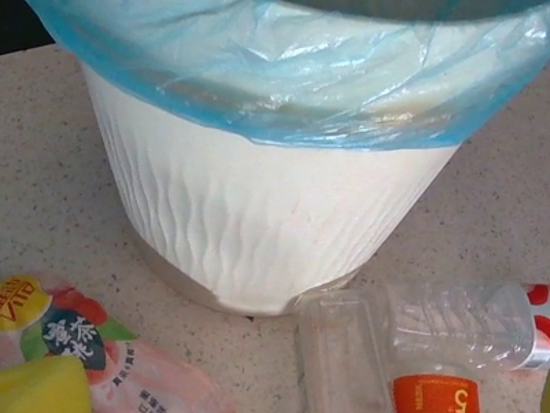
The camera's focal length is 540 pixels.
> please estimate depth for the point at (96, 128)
49.7 cm
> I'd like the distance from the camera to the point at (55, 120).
49.6 cm
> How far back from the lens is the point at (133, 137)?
26.1 cm
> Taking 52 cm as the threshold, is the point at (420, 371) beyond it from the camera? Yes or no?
no
